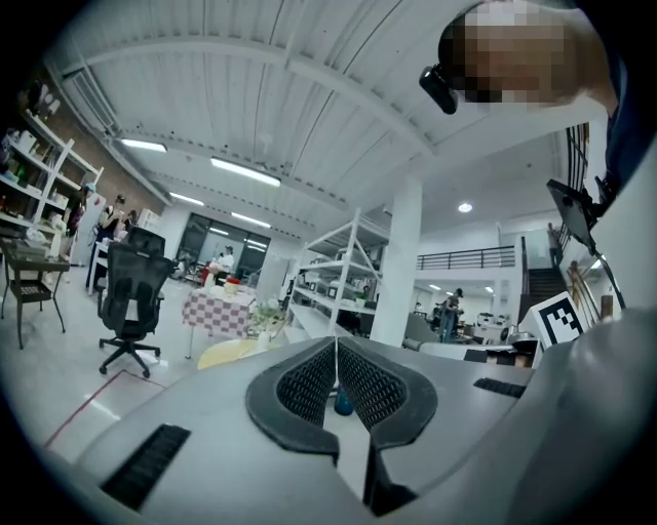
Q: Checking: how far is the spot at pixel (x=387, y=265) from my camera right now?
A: 157.9cm
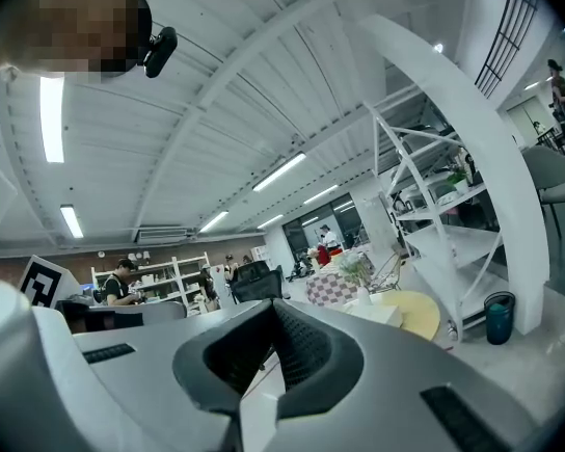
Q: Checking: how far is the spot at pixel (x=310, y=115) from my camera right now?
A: 212.4cm
